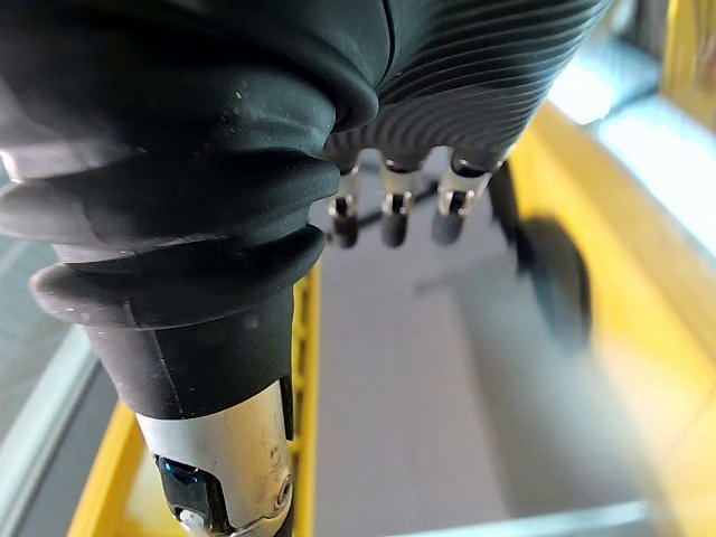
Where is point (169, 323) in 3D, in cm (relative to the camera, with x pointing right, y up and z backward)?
(-3.2, -0.7, -6.0)

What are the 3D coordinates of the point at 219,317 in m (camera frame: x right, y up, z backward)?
(-0.024, -0.007, -0.063)

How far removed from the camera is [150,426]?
0.078 meters

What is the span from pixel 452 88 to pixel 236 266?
0.075 m

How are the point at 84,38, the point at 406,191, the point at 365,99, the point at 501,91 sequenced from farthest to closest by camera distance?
1. the point at 406,191
2. the point at 501,91
3. the point at 365,99
4. the point at 84,38

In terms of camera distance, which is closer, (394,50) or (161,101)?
(161,101)

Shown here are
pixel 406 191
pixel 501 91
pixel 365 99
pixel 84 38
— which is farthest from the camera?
pixel 406 191

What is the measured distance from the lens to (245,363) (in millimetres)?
76

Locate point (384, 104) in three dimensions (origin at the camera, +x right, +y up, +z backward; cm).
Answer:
(1.0, 4.9, -9.3)

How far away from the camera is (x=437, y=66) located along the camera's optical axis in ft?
0.270

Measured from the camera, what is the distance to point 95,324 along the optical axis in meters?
0.060

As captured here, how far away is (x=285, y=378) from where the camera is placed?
0.087 meters

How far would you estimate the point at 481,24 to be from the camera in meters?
0.073

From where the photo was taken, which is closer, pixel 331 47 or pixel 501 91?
pixel 331 47

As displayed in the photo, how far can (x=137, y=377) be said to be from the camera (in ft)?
0.233

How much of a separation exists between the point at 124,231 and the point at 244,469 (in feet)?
0.220

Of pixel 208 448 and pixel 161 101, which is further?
pixel 208 448

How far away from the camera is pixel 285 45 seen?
0.049 meters

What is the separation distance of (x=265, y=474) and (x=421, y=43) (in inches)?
4.43

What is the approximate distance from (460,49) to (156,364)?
0.317 feet

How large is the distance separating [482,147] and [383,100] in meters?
0.049

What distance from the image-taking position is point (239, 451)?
85 millimetres

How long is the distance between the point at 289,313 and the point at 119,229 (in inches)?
1.55
